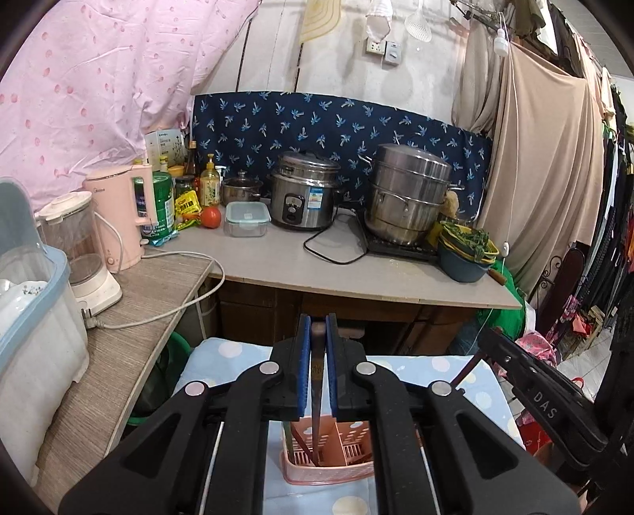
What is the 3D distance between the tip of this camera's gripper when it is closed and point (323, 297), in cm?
61.6

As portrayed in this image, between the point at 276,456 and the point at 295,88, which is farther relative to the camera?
the point at 295,88

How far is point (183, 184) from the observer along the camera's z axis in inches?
31.16

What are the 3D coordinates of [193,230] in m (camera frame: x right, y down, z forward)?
(-0.432, -0.092, 0.768)

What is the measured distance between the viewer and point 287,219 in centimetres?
83.8

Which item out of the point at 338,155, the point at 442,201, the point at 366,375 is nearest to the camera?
the point at 366,375

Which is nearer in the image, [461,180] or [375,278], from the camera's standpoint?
[375,278]

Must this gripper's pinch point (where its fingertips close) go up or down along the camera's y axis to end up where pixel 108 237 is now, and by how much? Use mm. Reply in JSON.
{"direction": "up", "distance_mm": 82}

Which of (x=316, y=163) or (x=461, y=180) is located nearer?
(x=316, y=163)

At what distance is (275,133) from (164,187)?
576mm

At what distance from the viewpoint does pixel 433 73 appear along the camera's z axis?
877mm

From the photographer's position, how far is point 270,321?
0.831 metres

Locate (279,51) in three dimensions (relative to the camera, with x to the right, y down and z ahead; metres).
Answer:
(-0.182, -0.979, 0.842)

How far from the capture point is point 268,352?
1.495 feet

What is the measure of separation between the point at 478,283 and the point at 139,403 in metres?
1.129

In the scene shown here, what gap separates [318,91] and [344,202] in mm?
567

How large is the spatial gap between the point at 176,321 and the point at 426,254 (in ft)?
2.597

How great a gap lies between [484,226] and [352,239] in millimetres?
708

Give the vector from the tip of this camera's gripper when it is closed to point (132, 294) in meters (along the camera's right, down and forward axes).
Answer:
(-0.406, 0.046, 0.285)

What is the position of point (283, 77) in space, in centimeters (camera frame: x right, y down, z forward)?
(-16.2, -84.7, 91.4)

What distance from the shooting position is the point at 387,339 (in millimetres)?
1028

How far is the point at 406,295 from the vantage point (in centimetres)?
64.0

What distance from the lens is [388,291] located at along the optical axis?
644 mm

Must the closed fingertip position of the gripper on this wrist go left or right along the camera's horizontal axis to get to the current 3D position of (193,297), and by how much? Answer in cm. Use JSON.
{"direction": "left", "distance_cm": 27.1}

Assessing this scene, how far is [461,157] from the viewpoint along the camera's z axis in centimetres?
94.4

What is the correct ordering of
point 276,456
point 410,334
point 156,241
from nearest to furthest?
point 276,456
point 156,241
point 410,334

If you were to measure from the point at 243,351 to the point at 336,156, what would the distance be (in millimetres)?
883
